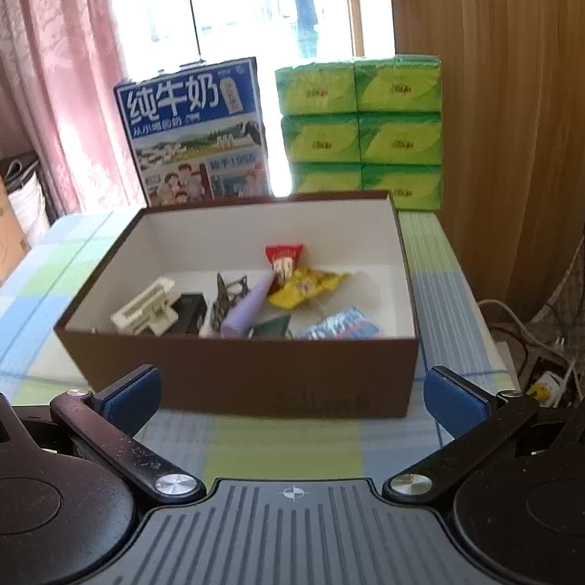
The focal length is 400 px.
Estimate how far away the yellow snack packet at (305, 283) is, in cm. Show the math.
Actual size ≈ 8.8 cm
Endpoints: (268, 300), (331, 272)
Apparent size = √((331 − 268)² + (300 − 272)²) = 69 px
Distance from the camera = focal length × actual size ÷ apparent size = 400 × 8.8 ÷ 69 = 51.0 cm
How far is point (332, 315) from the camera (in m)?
0.461
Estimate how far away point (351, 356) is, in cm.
30.8
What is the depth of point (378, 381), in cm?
32.5
